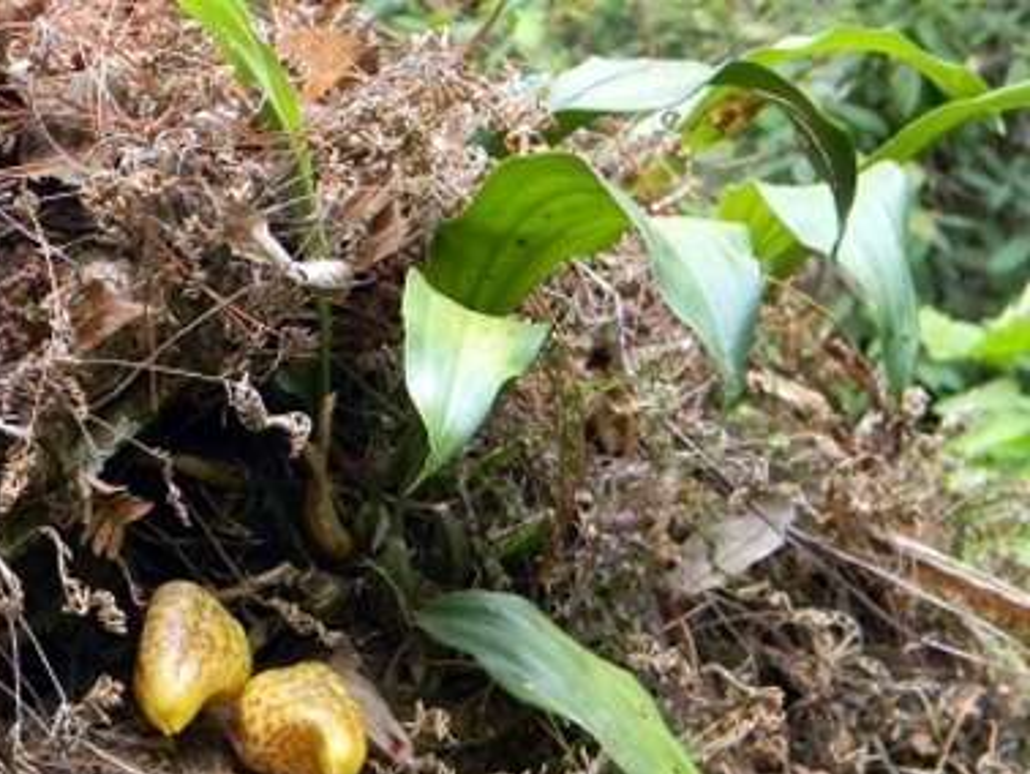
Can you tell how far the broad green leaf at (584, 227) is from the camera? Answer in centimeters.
The broad green leaf at (584, 227) sits about 93.1 centimeters away.

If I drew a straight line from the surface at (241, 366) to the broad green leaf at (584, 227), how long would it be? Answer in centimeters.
They're about 11.1 centimeters apart.

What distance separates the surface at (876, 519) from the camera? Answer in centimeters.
Roughly 110.8 centimeters from the viewpoint.

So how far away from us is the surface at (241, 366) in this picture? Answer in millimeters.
Somewhere near 923 millimeters.

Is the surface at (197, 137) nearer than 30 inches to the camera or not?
no

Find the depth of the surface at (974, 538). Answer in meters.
Roughly 1.173 meters from the viewpoint.

